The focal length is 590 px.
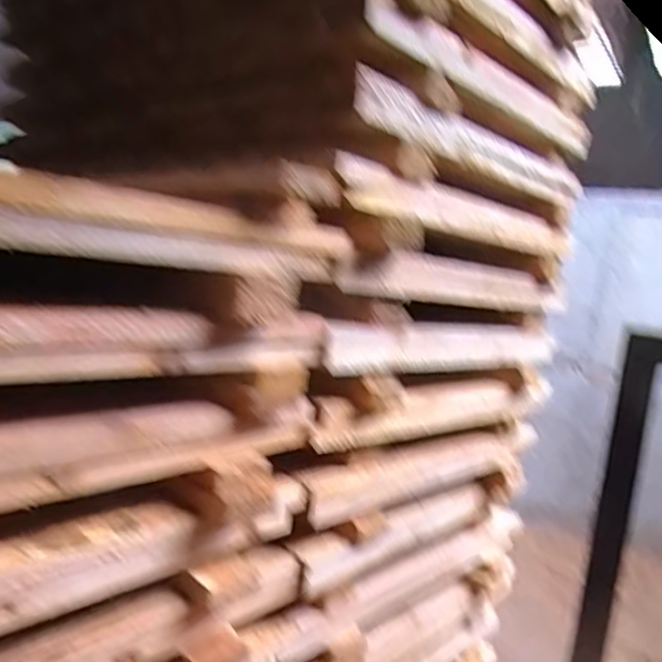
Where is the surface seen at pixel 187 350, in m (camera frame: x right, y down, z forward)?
(-0.102, 0.014, 0.415)

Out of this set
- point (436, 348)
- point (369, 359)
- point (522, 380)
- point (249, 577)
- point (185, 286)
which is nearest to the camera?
point (185, 286)

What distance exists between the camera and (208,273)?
0.42 m

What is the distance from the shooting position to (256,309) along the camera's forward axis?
1.377 ft

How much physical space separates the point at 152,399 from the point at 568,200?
2.191 ft

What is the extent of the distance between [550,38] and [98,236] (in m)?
0.65

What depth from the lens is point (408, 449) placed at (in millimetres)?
678

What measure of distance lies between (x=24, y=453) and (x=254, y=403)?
0.546 feet

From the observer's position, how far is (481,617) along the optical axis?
35.33 inches

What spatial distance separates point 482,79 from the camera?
0.64 metres

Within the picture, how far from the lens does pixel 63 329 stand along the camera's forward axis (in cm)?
35.0

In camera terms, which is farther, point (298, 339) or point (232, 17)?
point (232, 17)

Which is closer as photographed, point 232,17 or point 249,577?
point 249,577

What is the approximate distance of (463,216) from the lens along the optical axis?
0.66m

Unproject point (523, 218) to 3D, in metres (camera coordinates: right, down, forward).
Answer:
(0.246, -0.144, 0.751)

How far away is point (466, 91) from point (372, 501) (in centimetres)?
44.6

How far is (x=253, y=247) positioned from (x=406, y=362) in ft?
0.77

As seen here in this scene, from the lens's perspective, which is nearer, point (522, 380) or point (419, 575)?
point (419, 575)

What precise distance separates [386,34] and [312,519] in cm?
44.7

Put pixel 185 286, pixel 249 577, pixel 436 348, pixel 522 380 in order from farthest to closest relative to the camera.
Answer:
pixel 522 380
pixel 436 348
pixel 249 577
pixel 185 286

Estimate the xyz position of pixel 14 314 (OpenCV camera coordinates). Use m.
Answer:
(-0.179, -0.009, 0.330)

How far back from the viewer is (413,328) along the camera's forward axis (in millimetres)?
627

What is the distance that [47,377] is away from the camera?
1.142 feet
